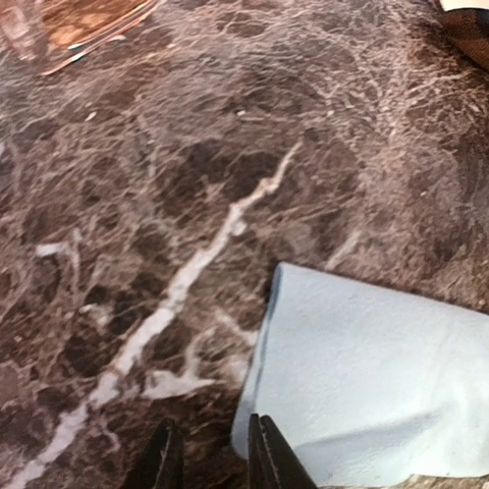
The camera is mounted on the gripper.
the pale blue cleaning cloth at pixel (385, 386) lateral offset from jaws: 5.6 cm to the right
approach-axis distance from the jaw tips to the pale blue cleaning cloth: 1.0 cm
